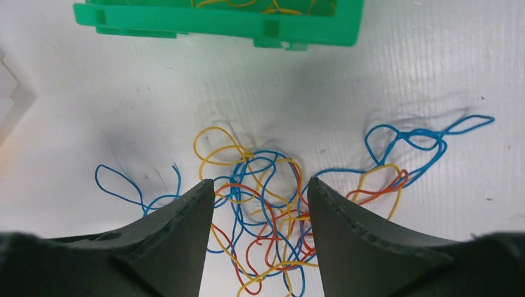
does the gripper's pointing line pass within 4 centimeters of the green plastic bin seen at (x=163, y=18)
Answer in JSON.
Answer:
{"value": false}
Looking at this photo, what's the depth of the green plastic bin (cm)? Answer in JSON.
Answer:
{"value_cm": 13}
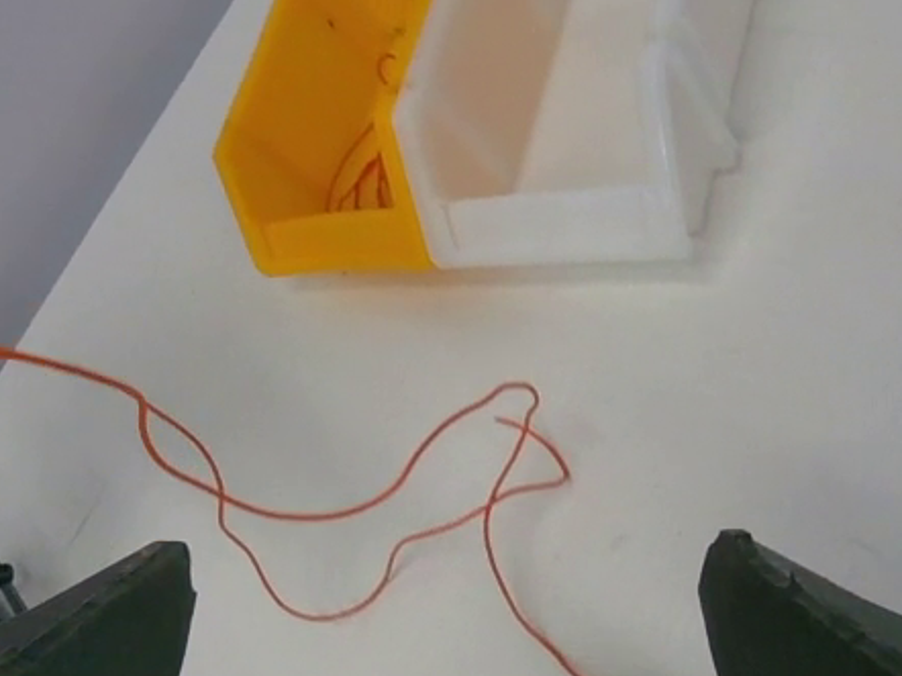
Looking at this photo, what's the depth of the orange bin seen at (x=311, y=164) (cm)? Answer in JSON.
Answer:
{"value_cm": 47}
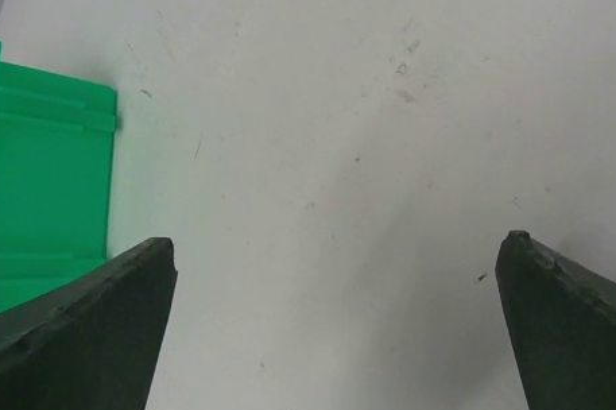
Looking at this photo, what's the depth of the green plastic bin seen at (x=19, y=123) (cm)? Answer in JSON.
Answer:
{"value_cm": 33}
